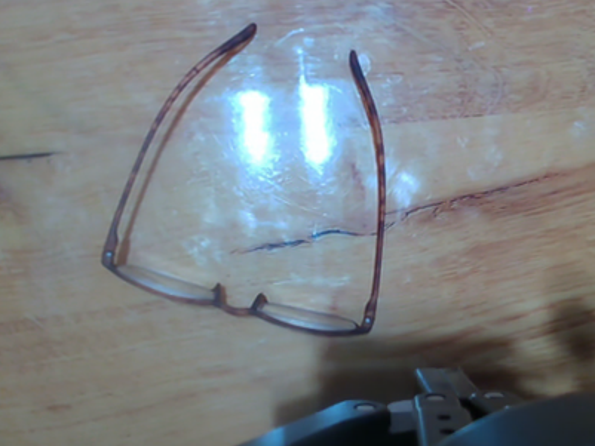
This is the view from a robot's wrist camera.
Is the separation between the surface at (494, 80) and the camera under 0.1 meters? No
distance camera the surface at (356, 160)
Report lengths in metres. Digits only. 0.340
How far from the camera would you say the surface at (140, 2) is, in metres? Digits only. 0.344
